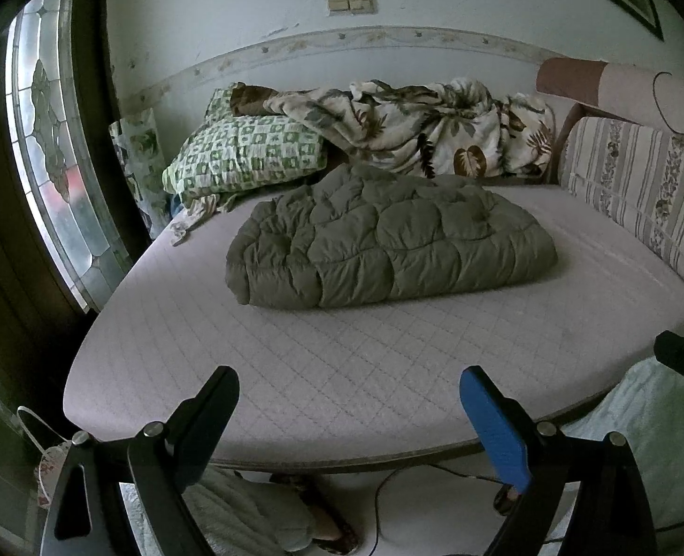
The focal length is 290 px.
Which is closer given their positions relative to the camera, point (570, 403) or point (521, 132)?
point (570, 403)

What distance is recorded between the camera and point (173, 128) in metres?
0.938

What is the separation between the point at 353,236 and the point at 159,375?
34.3 cm

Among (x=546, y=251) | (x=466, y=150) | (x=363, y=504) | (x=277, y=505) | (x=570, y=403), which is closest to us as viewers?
(x=570, y=403)

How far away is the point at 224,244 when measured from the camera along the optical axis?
63.1 centimetres

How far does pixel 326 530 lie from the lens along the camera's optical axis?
1.270ft

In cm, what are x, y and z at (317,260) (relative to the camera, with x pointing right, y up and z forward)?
(-3.2, 2.2, 37.2)

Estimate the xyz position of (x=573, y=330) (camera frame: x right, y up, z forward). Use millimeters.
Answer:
(337, -74, 315)

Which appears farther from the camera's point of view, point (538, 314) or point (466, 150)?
point (466, 150)

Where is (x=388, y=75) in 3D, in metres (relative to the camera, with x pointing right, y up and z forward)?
(0.170, 0.761, 0.875)

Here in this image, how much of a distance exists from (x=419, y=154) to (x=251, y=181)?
502mm

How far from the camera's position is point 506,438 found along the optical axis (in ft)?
0.226

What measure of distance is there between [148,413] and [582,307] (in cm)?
66.5

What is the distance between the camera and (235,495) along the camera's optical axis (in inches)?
10.02

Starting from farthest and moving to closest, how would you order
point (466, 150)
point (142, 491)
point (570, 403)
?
point (466, 150) → point (570, 403) → point (142, 491)

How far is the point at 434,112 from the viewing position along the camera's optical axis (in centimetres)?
77.7

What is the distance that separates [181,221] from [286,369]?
0.655m

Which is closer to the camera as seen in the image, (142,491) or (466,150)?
(142,491)

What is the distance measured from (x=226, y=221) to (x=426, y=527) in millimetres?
863

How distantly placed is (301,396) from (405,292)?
193 mm

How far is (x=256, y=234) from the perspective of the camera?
1.387 feet

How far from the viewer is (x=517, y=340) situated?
0.323 meters

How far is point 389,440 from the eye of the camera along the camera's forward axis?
25.6 centimetres
